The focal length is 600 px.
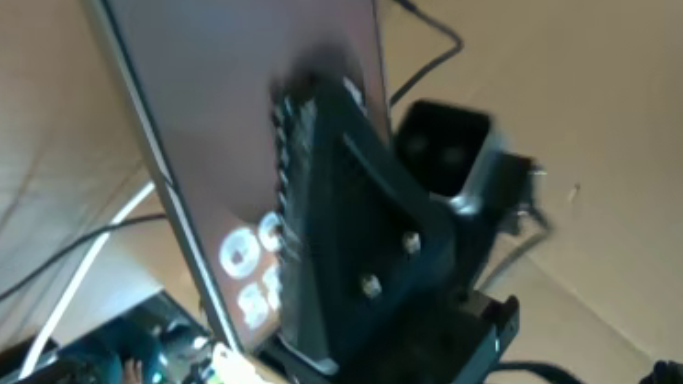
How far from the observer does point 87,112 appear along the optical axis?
0.368 metres

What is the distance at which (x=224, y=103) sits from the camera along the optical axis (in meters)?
0.135

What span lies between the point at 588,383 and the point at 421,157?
0.719 m

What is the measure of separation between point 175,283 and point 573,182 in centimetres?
56.2

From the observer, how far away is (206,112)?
131 mm

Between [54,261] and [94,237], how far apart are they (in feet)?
0.140

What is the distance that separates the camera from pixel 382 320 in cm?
17.5

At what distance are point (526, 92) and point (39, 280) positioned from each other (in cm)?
63.0

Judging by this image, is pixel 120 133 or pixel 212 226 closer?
pixel 212 226

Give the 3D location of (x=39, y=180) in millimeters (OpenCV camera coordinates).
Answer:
(-185, -7, 375)

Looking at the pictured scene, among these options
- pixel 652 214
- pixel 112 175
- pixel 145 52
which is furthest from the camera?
pixel 652 214

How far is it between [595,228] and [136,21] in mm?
795

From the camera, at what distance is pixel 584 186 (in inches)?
31.56

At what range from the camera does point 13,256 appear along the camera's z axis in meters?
0.415

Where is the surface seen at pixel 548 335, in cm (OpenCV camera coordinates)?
(29.0, 20.1, 82.3)

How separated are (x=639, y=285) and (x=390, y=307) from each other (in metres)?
0.738

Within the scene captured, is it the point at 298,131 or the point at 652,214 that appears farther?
the point at 652,214

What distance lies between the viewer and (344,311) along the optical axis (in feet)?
0.531

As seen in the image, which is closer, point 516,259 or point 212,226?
point 212,226

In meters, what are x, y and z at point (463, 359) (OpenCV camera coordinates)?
(0.036, 0.050, 0.176)

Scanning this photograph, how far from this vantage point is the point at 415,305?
0.185 metres

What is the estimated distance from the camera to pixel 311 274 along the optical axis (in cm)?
15.6

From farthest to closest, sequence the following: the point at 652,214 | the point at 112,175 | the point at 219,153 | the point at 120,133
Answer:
the point at 652,214
the point at 112,175
the point at 120,133
the point at 219,153
